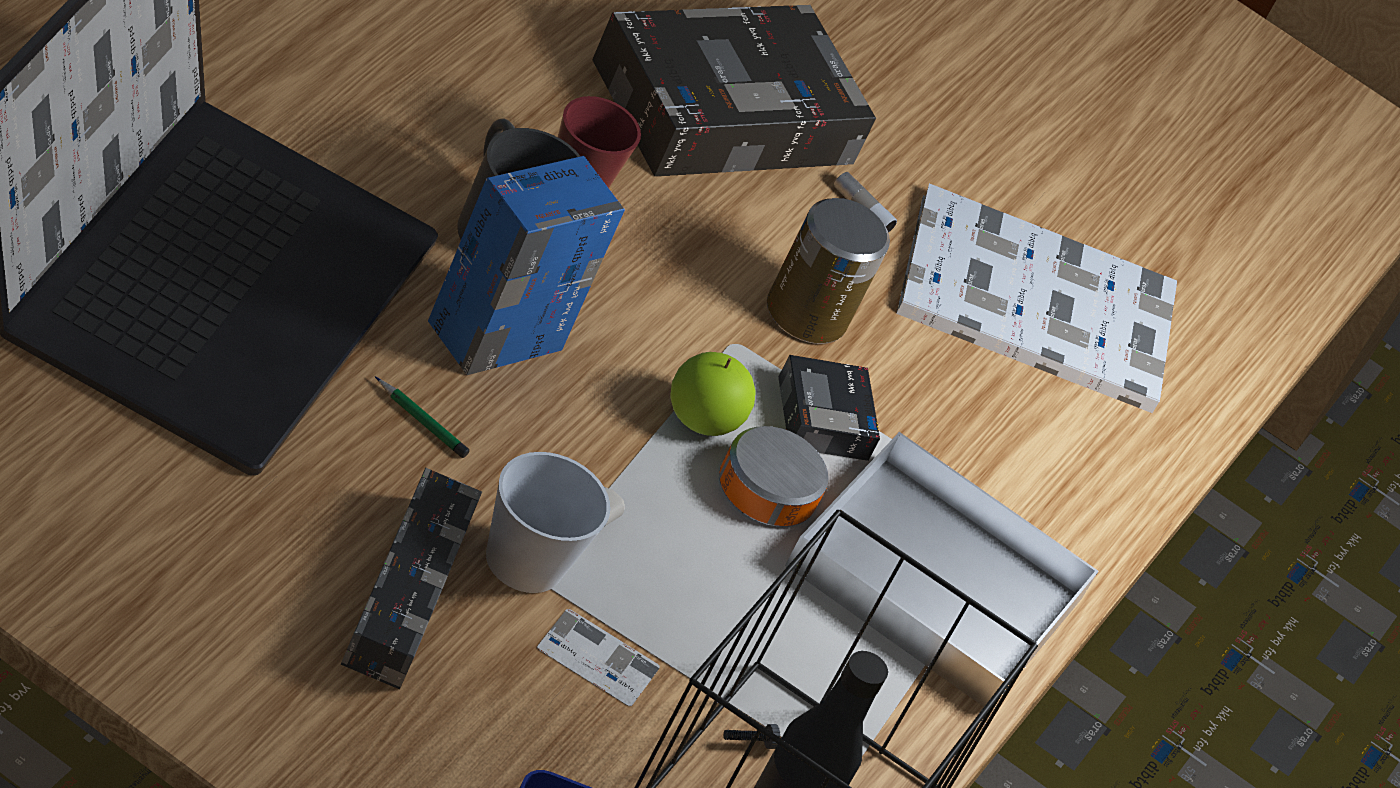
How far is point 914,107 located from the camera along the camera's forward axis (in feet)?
12.255

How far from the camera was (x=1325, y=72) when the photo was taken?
3.988 metres

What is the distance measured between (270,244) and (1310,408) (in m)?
1.808

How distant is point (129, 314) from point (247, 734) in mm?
407

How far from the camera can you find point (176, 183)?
332.4 cm

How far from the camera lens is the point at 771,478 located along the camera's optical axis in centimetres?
328.5

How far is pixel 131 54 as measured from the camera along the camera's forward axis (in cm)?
324.8

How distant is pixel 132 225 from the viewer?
327.4cm

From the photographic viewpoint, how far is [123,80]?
10.647 feet

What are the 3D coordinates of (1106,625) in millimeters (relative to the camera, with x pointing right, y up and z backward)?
(450, -256, -4502)

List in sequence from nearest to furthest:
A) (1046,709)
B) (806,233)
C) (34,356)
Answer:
1. (34,356)
2. (806,233)
3. (1046,709)

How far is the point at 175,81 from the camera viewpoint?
10.955 feet

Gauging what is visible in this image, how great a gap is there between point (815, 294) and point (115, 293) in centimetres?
59.7

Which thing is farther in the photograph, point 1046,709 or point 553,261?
point 1046,709

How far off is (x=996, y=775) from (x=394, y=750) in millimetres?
1398

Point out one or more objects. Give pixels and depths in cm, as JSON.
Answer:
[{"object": "box", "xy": [411, 579], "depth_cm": 307.7}, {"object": "battery", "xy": [863, 198], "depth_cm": 359.6}]

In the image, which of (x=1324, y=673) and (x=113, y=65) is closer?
(x=113, y=65)

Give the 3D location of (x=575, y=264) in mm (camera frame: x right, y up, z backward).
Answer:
(-100, 104, -3267)
